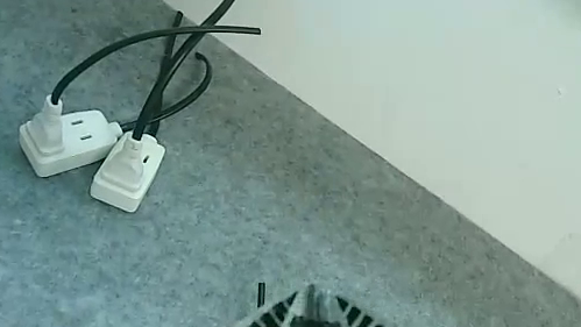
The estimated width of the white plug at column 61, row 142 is 4.4cm.
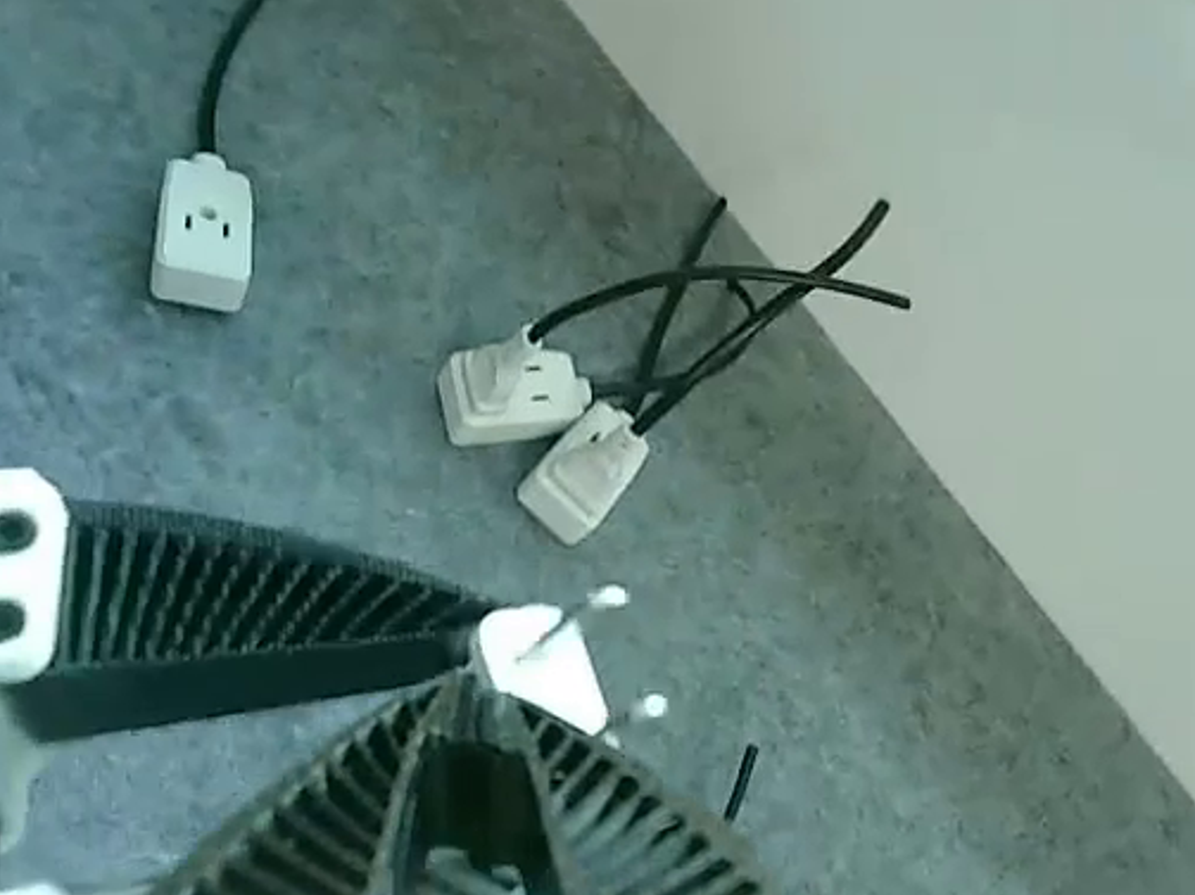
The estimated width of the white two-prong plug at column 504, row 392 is 4.8cm.
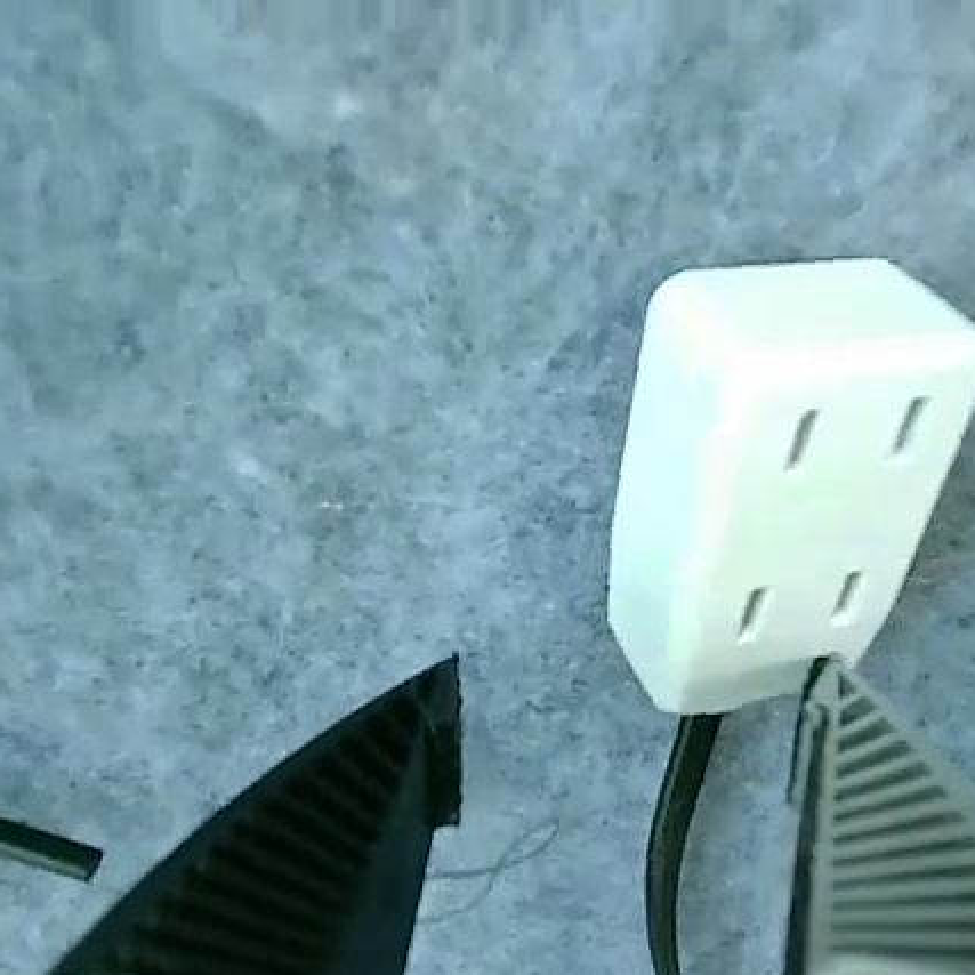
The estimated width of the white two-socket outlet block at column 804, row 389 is 3.2cm.
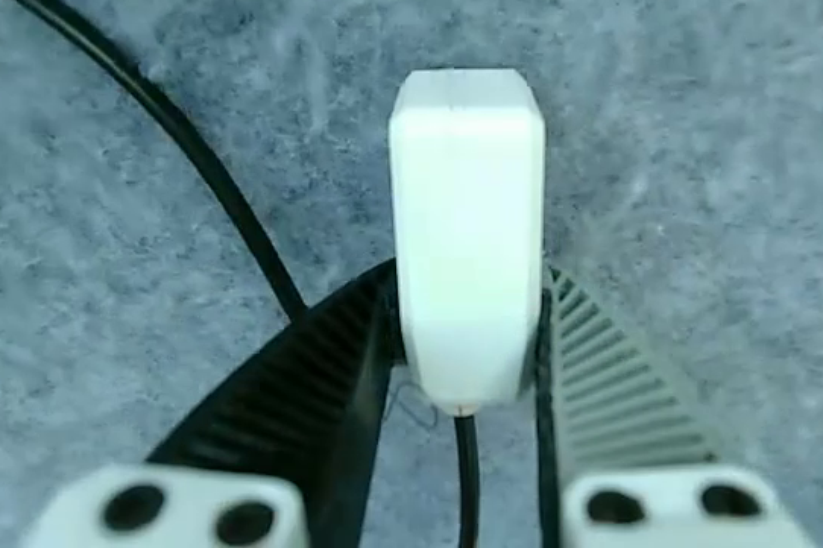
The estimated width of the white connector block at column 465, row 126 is 2.2cm.
